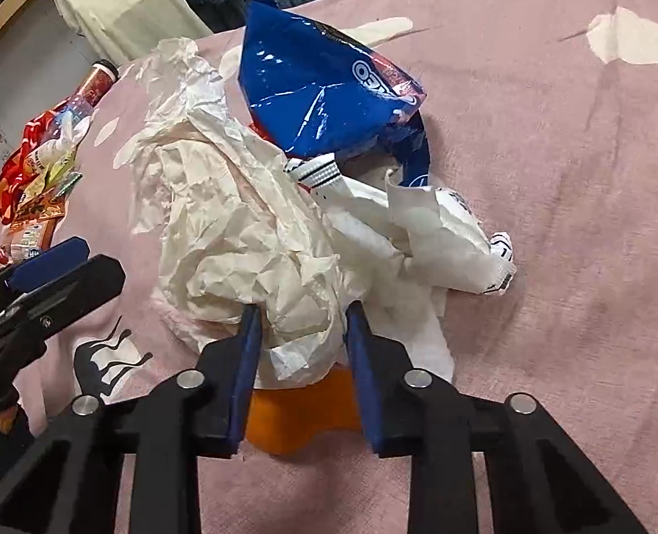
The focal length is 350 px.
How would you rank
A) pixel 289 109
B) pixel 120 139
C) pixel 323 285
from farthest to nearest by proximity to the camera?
pixel 120 139
pixel 289 109
pixel 323 285

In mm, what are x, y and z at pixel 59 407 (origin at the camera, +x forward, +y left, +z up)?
(179, 182, -106)

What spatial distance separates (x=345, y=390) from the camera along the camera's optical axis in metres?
0.13

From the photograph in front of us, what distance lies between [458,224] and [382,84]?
0.07m

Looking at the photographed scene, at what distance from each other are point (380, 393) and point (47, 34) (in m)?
2.21

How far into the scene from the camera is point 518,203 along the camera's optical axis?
13.2 cm

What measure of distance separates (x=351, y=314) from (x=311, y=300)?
14mm

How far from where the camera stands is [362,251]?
0.12 metres

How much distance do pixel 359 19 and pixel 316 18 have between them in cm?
7.6

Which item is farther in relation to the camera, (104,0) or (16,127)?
(16,127)

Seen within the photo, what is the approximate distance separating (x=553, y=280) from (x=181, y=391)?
0.13 meters

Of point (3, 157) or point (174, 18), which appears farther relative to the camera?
point (3, 157)

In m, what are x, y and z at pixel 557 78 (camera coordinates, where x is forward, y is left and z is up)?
(0.131, -0.118, 0.089)

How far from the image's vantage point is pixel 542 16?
0.15m

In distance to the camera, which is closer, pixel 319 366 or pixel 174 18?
pixel 319 366

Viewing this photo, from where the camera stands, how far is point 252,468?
13.4 cm

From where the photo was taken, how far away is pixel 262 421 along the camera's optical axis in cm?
13.1

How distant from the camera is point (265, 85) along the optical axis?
0.450 feet

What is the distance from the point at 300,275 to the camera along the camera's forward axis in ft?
0.37

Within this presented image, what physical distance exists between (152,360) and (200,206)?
0.10 metres

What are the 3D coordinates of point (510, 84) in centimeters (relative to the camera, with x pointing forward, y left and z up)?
(14.6, -9.4, 8.9)

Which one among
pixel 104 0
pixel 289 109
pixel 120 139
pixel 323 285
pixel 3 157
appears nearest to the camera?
pixel 323 285

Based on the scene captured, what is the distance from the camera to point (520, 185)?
0.433ft
